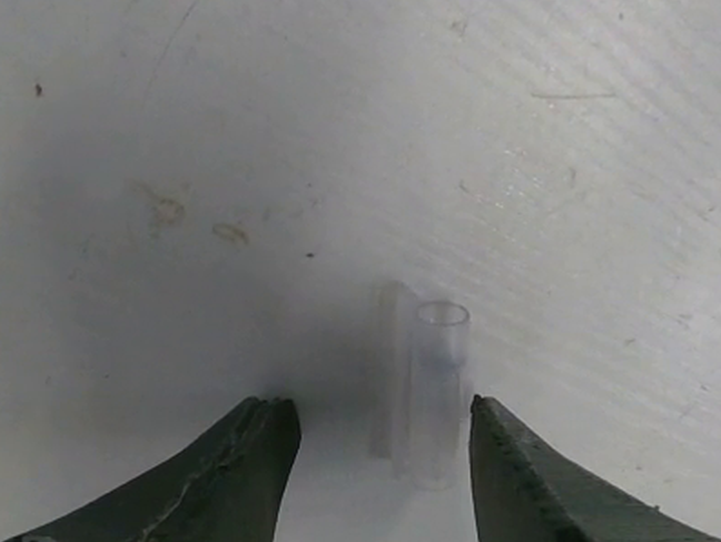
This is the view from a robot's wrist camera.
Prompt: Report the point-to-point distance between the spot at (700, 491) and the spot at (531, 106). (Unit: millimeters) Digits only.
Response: 106

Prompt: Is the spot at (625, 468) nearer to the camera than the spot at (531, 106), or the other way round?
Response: spot at (531, 106)

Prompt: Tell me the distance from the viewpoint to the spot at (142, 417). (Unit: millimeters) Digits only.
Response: 148

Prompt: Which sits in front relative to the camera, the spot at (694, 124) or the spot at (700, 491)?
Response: spot at (694, 124)

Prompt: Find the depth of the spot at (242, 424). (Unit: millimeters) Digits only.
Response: 122

